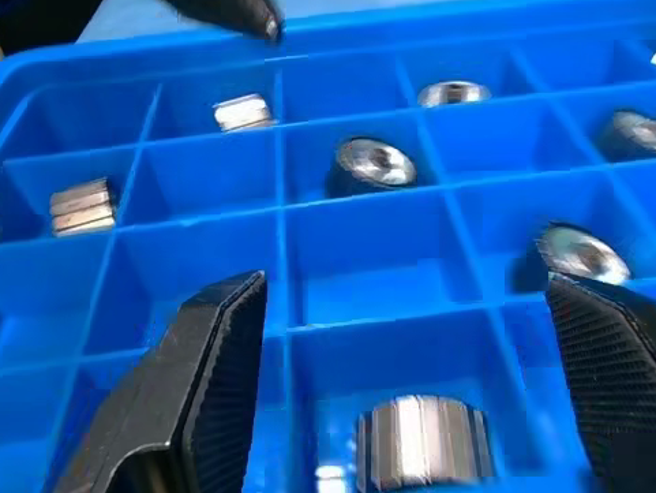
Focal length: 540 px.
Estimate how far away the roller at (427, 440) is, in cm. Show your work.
True size ≈ 3.1 cm
Edge pixels: (356, 450), (487, 433)
Size in the image = sqrt((487 - 356)^2 + (450 - 433)^2) = 132 px
Distance = focal length * true size / size in the image = 540 * 3.1 / 132 = 12.7 cm
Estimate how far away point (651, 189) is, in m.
0.181
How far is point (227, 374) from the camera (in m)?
0.075
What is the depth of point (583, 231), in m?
0.168
